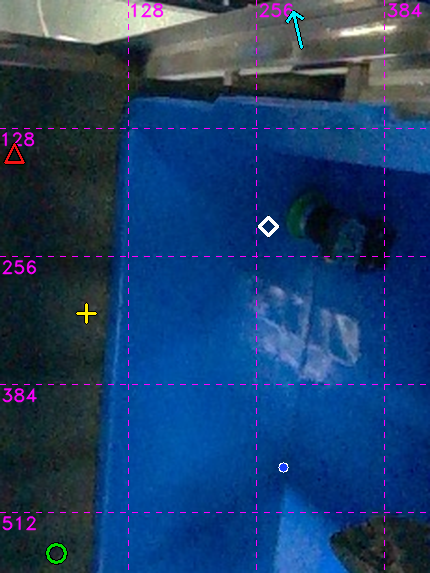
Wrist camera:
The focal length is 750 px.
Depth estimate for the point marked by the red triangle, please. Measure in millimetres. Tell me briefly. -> 475 millimeters or so.
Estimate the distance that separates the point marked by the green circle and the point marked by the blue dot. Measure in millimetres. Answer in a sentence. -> I'd say 197 millimeters.
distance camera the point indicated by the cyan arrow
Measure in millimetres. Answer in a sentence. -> The camera is 624 millimeters from the point indicated by the cyan arrow.
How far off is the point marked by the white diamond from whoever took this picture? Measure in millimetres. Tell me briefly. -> Depth: 558 millimeters.
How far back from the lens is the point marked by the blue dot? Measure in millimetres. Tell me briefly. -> Roughly 632 millimeters.
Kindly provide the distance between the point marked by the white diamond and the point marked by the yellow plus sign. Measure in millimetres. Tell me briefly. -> roughly 149 millimeters
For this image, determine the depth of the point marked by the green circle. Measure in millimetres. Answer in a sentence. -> That's 566 millimeters.
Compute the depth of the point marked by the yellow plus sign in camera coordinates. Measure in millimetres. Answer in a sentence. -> The depth is 526 millimeters.
